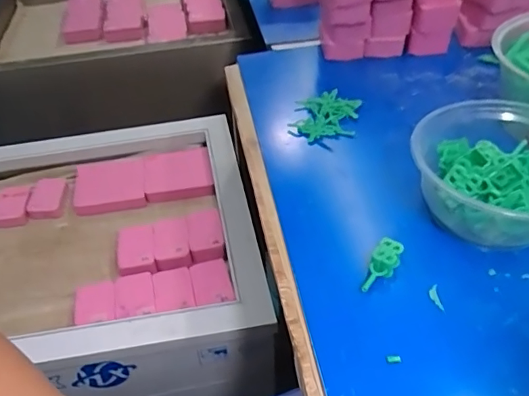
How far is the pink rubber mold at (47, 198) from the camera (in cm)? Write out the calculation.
Endpoints: (47, 178), (47, 218)
Real span ~ 6.0 cm
Span in the image = 218 - 178 = 40 px
Focal length ~ 500 px
Distance = focal length * real span / span in the image = 500 * 6.0 / 40 = 75.0 cm
